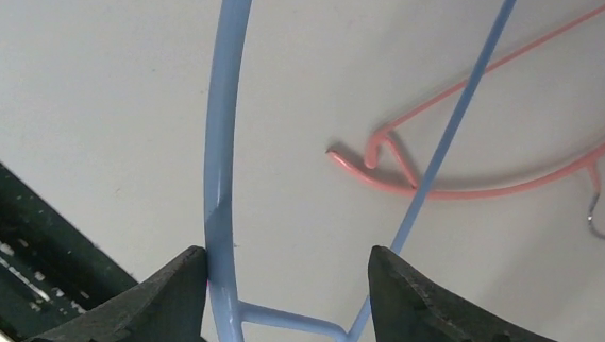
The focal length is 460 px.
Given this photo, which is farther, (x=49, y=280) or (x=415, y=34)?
(x=415, y=34)

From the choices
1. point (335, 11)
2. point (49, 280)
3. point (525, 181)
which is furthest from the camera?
point (525, 181)

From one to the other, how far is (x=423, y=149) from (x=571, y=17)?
0.183m

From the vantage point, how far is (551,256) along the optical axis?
16.34 inches

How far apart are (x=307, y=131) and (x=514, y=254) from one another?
216 millimetres

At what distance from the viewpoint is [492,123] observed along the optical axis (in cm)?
40.0

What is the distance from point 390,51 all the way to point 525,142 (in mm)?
147

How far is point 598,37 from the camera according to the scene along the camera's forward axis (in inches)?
16.68

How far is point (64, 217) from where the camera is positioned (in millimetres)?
324

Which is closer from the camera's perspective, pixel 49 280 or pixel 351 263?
pixel 49 280

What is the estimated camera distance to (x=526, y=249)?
409 mm

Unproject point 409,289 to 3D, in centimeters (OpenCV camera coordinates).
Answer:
(2.4, 2.7, 10.3)

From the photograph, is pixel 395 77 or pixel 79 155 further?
pixel 395 77

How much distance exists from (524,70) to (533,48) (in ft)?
0.069

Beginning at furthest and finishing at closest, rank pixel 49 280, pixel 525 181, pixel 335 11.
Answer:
pixel 525 181
pixel 335 11
pixel 49 280

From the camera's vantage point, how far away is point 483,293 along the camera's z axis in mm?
400

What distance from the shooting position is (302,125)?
363mm

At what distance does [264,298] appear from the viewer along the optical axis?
1.172 feet

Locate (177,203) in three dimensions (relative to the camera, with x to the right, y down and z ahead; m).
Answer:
(-0.094, 0.025, 0.342)

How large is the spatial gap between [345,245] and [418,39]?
0.588 ft

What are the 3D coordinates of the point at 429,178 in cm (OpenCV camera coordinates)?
(10.6, 0.7, 38.7)

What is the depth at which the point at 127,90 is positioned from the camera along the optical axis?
334 mm

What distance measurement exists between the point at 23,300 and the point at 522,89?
433mm
